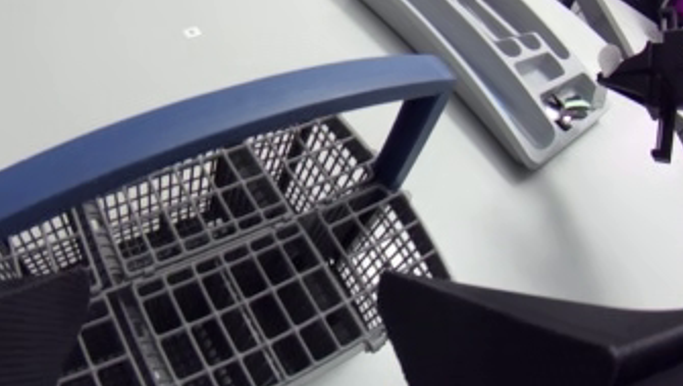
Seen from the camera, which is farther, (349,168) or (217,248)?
(349,168)

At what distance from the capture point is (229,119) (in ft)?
0.420

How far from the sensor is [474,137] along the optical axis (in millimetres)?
506

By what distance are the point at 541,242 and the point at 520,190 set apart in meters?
0.062

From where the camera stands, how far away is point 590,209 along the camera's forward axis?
0.512 metres

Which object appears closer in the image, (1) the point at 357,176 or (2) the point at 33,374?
(2) the point at 33,374

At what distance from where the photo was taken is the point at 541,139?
1.733ft

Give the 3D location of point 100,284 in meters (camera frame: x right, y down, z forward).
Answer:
(-0.103, 0.042, 0.179)

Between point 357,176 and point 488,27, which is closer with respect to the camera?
point 357,176

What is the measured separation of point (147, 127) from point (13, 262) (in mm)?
121

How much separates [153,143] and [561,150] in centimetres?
55.6

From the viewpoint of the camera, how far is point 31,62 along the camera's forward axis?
1.233 feet

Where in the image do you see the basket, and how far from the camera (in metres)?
(235, 293), 0.208 metres

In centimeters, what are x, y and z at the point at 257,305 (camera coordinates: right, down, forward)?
(-3.9, 5.4, 21.6)

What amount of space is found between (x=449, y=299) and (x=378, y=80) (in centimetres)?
9.8

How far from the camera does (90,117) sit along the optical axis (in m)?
0.365

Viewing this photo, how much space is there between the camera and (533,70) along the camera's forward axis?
61.2 cm

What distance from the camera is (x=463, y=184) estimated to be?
460 mm
